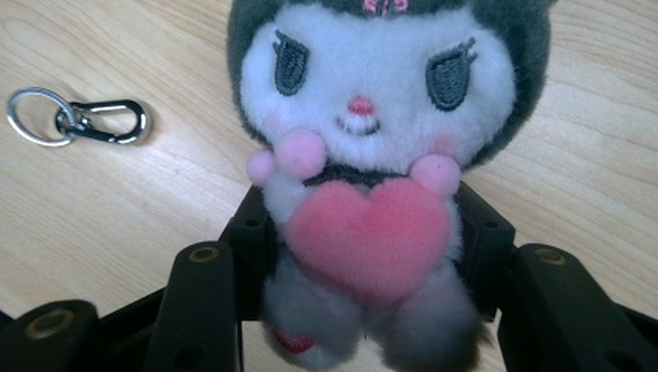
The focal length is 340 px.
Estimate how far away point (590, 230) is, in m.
0.162
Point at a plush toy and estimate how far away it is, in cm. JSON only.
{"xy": [387, 87], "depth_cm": 7.1}
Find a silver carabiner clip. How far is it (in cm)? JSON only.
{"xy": [73, 126], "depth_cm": 16.6}
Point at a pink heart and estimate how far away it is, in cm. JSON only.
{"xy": [367, 239], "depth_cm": 7.3}
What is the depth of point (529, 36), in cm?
6.9
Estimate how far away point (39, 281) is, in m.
0.181
